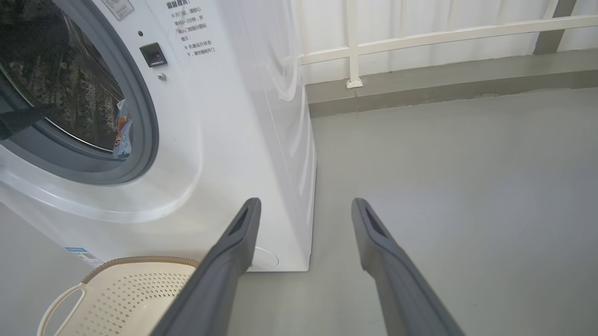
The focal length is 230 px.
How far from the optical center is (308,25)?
35.01 inches

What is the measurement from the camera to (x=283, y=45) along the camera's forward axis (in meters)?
0.37

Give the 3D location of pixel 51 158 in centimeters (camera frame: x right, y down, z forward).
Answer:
(-39.4, -1.3, 35.0)

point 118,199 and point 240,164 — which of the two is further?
point 118,199

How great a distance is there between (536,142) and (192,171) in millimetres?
888

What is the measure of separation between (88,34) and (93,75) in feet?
1.40

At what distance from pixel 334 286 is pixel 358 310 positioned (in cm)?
5.9

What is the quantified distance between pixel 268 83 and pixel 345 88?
76.4 cm

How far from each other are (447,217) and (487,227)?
0.244 feet

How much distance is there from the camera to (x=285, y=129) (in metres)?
0.34

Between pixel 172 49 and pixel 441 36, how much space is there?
99.4 centimetres

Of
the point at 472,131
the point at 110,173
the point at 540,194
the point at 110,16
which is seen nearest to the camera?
the point at 110,16

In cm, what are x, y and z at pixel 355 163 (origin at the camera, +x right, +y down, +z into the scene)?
(18.0, -1.1, 71.3)

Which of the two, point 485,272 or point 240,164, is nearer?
point 240,164

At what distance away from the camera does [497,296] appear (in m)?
0.37

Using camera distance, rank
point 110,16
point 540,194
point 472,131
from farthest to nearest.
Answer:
point 472,131 > point 540,194 > point 110,16

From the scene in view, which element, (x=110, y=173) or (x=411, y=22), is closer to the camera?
(x=110, y=173)

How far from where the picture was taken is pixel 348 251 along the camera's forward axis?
0.49 metres

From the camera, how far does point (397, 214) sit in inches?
21.23

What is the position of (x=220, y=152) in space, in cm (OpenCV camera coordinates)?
(-9.3, -1.7, 27.7)

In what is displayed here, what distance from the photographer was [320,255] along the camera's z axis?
49.6 cm

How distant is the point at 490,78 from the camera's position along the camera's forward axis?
826mm

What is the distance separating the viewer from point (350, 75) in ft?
3.08
